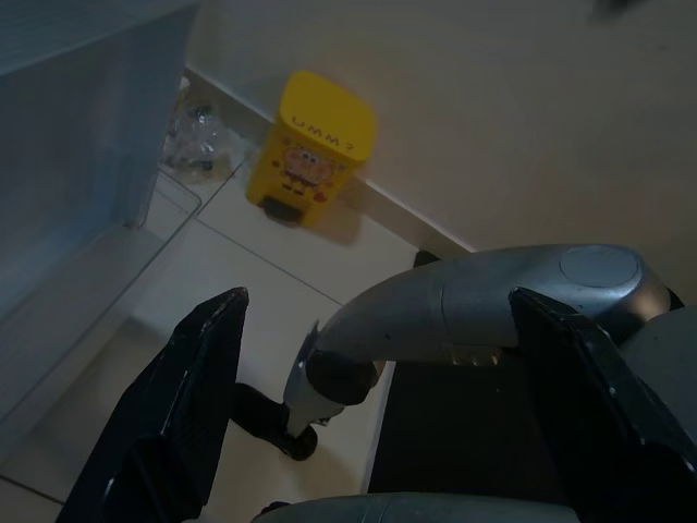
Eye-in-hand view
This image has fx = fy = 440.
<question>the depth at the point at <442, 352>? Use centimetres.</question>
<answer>~39.2 cm</answer>
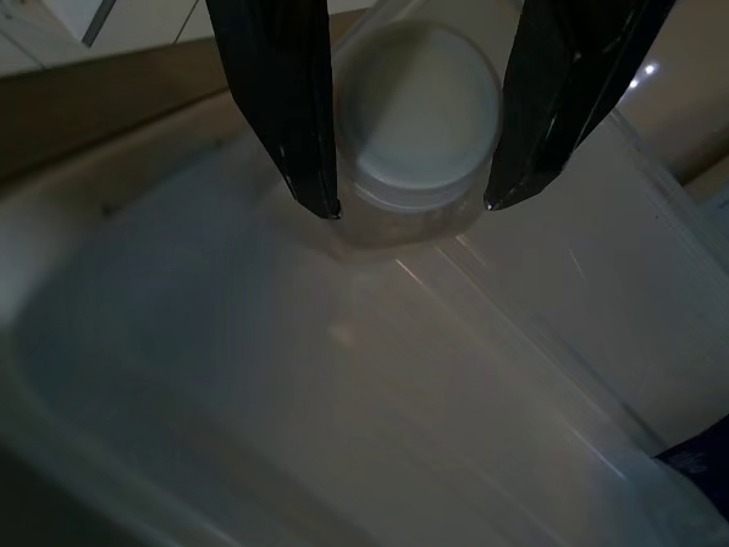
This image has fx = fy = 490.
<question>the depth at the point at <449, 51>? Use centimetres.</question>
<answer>~9.3 cm</answer>
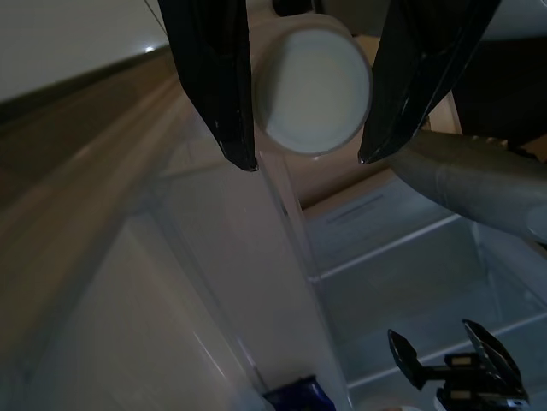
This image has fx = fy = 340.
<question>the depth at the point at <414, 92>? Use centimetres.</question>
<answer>~7.6 cm</answer>
